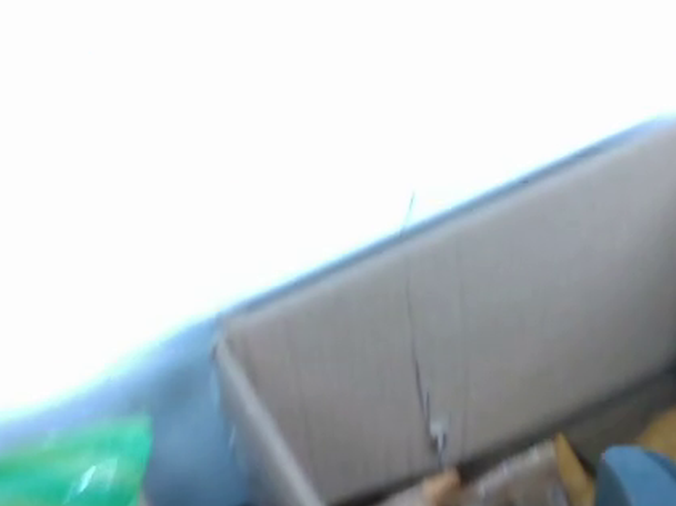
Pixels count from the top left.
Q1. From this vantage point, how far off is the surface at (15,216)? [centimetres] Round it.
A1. Approximately 33 centimetres

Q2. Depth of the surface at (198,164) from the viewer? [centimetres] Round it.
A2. Approximately 36 centimetres

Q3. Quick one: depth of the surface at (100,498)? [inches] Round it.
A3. Approximately 12 inches

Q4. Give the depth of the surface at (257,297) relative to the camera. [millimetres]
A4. Approximately 395 millimetres

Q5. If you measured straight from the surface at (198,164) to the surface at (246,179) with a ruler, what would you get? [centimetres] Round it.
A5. Approximately 2 centimetres

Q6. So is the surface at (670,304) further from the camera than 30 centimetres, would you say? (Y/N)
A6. Y

